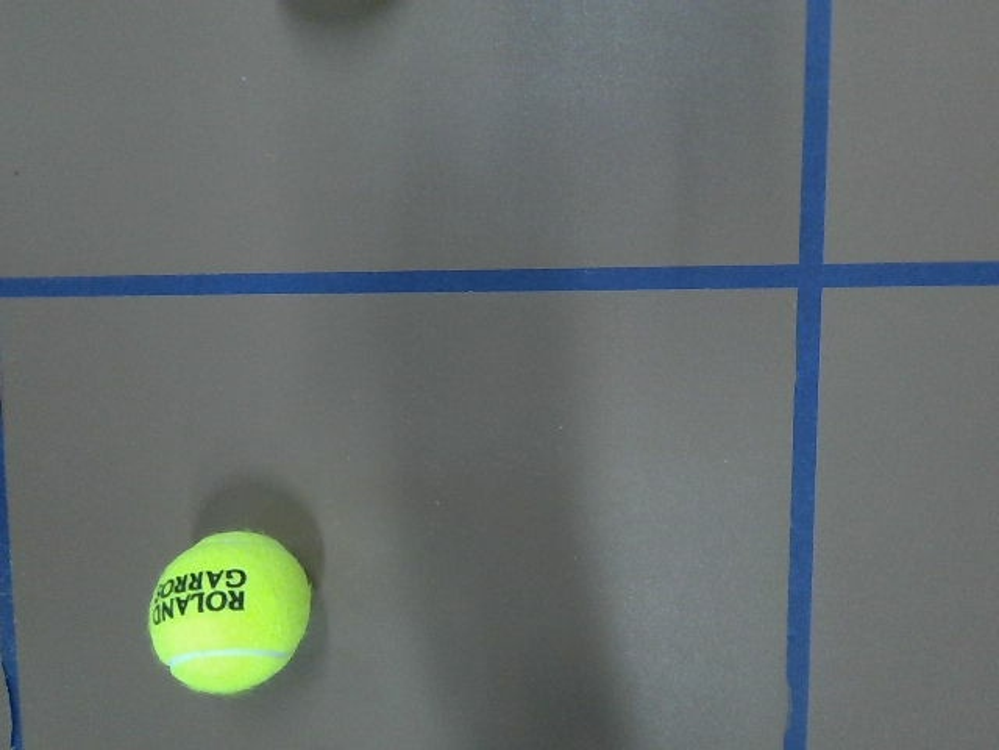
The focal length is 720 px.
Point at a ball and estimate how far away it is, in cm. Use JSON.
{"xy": [230, 602], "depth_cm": 30.1}
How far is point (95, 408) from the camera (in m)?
0.369
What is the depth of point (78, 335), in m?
0.366
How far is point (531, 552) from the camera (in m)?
0.342
